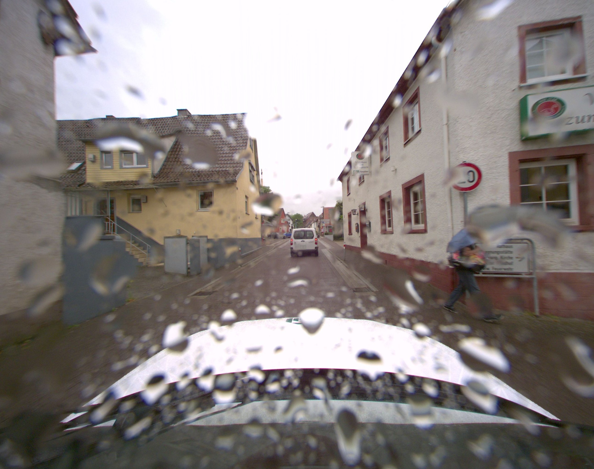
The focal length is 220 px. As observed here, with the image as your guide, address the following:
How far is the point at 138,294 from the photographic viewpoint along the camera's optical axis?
6.02 meters

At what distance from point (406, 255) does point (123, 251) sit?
773 cm

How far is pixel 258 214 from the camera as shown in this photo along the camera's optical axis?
19.9m

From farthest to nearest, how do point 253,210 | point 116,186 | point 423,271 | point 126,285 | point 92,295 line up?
point 253,210, point 116,186, point 423,271, point 126,285, point 92,295

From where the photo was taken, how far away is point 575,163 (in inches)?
170

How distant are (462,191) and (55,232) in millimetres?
7371

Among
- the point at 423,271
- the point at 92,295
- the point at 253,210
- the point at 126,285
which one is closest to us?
the point at 92,295

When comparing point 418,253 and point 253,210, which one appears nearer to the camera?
point 418,253

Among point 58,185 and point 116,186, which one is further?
point 116,186

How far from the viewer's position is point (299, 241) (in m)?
13.6

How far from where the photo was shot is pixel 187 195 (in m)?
12.3

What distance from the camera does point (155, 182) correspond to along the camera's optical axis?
485 inches

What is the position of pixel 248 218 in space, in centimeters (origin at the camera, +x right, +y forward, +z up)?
(-365, 1537, 104)

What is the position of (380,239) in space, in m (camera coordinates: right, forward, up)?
(3.42, 9.53, -0.27)

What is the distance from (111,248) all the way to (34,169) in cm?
186

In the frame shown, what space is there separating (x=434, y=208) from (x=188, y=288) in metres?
6.96

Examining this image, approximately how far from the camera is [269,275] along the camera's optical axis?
327 inches

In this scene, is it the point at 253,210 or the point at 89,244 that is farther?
the point at 253,210

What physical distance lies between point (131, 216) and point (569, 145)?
17.0m

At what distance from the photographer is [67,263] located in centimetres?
379

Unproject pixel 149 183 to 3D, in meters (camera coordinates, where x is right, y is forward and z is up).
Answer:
(-8.35, 12.24, 2.71)

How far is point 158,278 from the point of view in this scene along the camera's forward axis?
846 centimetres

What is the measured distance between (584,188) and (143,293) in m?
10.2
